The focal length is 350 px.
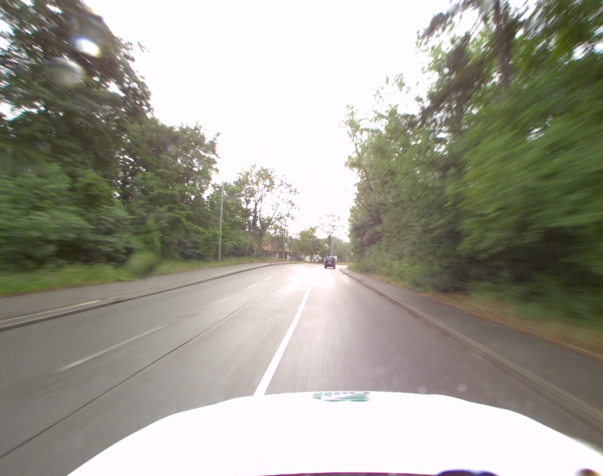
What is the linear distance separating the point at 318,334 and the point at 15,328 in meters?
6.40

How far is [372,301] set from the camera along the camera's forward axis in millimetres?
11980

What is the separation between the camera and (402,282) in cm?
1670

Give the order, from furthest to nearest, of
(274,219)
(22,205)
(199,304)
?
(274,219), (22,205), (199,304)

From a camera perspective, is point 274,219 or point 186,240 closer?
point 186,240

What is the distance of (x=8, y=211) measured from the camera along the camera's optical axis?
14.5 meters

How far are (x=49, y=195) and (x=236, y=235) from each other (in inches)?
1165

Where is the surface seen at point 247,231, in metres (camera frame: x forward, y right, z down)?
(56.19, -8.05, -0.85)

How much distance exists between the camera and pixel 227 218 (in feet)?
134

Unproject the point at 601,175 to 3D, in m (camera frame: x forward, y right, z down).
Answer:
(5.82, 5.32, -1.09)

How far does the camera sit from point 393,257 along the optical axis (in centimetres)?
2496

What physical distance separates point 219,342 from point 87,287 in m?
10.7

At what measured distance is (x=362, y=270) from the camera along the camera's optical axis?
3445cm

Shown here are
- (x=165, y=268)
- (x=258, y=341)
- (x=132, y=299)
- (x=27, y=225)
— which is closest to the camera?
(x=258, y=341)

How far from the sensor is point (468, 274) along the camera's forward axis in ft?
38.9

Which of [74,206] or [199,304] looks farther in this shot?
[74,206]

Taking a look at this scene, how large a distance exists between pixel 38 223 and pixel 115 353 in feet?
35.6

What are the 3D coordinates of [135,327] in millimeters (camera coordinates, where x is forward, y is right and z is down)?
(7926, -3513, 1932)

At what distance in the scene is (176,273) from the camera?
23.8 metres

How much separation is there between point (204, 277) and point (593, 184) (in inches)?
776

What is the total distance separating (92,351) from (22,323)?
3.46 meters

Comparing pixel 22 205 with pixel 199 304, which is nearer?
pixel 199 304

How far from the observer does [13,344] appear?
21.8 feet
